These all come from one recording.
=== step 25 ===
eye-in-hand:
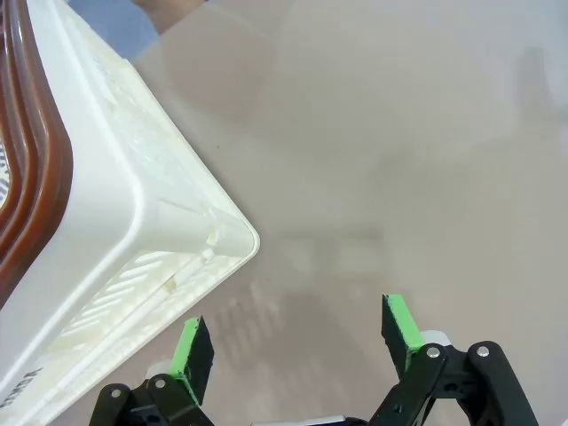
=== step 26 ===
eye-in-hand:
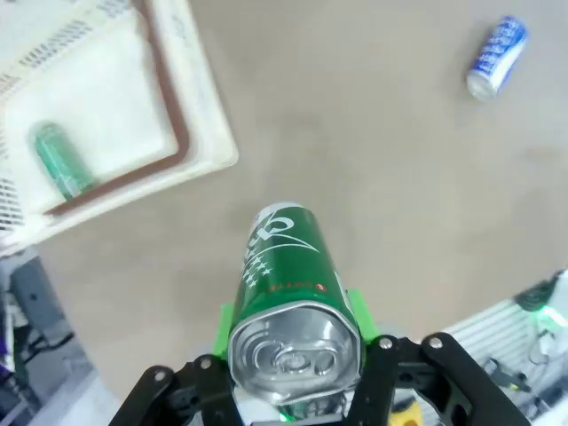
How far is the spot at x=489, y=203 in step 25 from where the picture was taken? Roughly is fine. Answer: 23 cm
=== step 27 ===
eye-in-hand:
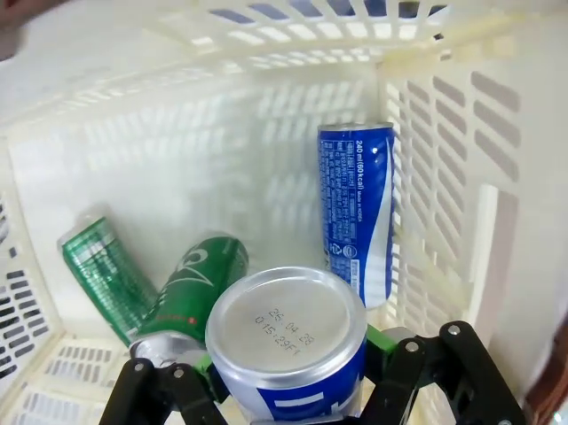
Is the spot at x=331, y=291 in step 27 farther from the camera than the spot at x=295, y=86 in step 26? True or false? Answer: false
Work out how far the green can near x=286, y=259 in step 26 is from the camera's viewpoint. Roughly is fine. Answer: 13 cm
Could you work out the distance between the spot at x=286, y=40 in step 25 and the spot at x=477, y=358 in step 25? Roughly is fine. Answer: 30 cm
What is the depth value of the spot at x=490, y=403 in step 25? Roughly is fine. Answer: 8 cm
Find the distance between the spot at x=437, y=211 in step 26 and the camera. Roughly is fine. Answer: 42 cm
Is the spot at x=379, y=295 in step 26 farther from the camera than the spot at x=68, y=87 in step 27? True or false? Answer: true
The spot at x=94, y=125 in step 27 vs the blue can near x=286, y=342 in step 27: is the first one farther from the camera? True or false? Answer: true
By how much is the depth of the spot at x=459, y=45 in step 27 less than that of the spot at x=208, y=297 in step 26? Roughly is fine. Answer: 33 cm
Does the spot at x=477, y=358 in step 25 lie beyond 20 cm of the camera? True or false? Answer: false
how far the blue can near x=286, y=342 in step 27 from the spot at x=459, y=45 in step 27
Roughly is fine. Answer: 14 cm
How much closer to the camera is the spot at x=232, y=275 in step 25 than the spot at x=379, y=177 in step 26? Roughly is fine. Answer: 15 cm
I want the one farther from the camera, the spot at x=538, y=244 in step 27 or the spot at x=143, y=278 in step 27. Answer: the spot at x=143, y=278 in step 27
